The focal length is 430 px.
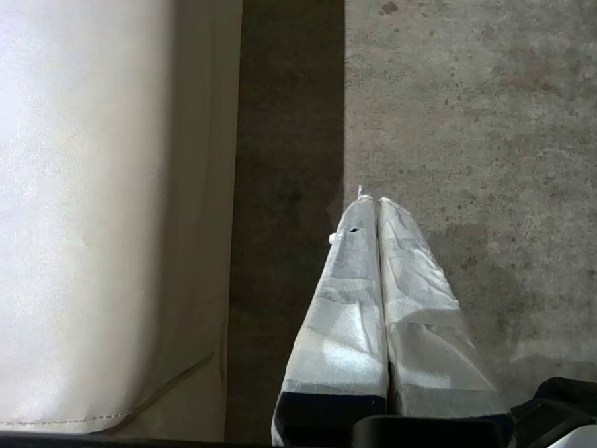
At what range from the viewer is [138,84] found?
20.8 cm

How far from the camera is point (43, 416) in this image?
0.19m

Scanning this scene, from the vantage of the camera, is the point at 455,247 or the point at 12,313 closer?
the point at 12,313

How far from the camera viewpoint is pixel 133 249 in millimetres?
200

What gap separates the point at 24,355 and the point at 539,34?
752 millimetres

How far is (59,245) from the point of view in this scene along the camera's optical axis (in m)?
0.19

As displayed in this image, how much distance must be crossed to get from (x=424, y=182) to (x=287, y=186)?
20.1cm

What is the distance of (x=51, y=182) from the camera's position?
19.6 cm

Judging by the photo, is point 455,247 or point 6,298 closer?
point 6,298

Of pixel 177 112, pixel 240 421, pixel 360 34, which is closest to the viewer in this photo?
pixel 177 112

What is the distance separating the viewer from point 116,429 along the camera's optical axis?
0.680ft

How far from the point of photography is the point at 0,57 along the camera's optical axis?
19.9 cm

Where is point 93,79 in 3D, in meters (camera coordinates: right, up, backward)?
(-0.092, 0.065, -0.203)

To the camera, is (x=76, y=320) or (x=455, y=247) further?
(x=455, y=247)

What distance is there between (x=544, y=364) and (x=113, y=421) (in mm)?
591

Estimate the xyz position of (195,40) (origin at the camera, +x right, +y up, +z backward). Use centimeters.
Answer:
(-5.7, 10.3, -25.0)

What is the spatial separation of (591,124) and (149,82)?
663mm

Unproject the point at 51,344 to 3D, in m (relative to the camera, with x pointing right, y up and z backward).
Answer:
(-0.105, -0.052, -0.190)

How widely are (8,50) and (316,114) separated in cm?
47.6

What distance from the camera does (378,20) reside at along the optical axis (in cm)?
65.6

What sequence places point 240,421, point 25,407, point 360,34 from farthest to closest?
point 360,34 > point 240,421 > point 25,407

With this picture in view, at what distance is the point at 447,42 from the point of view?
25.45 inches

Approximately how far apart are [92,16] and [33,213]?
9.3 cm
